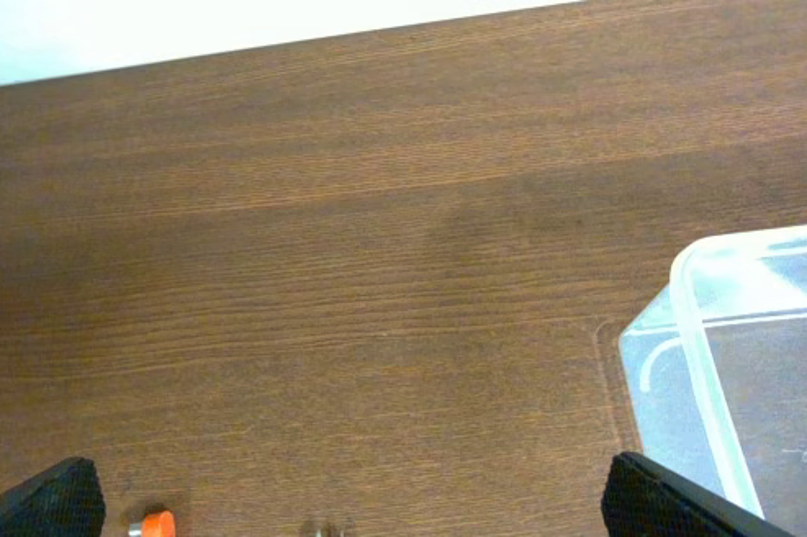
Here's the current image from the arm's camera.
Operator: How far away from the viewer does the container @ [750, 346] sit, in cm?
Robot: 29.7
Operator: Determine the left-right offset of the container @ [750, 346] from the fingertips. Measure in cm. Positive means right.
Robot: +22.2
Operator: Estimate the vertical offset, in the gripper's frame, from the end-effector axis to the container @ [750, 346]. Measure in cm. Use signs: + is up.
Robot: -8.4
